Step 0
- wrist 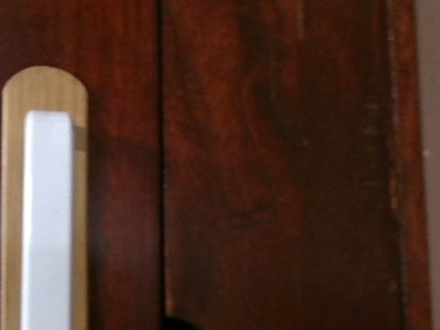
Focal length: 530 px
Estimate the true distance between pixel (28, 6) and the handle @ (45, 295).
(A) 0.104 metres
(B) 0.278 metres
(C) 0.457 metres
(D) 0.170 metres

A

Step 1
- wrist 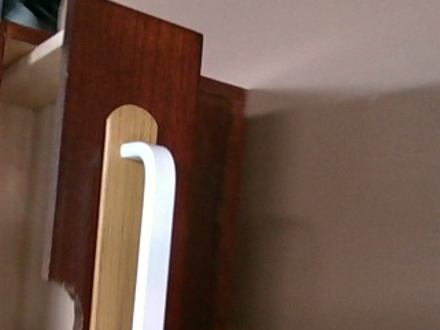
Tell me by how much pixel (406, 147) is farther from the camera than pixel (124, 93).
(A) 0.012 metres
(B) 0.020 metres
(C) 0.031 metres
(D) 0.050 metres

D

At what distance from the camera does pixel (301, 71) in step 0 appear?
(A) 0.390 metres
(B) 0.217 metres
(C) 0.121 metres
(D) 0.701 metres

B

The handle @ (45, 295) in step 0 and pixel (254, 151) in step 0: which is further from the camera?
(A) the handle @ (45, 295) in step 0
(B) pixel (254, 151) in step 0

B

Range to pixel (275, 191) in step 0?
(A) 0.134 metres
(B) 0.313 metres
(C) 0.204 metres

C

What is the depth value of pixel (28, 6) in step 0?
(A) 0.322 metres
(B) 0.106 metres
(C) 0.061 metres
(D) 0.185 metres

D

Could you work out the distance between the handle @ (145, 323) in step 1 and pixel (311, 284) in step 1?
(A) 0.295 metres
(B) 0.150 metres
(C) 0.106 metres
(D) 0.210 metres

B

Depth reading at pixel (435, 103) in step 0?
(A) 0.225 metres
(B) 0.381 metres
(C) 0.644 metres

A

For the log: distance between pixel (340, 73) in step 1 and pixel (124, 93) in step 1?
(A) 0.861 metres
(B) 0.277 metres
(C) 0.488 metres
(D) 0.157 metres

D

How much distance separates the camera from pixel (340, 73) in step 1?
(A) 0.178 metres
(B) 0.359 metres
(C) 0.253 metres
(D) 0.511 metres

B

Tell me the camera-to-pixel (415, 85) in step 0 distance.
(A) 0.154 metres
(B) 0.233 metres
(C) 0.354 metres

B

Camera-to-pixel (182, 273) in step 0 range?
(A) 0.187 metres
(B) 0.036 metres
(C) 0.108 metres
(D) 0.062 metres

A

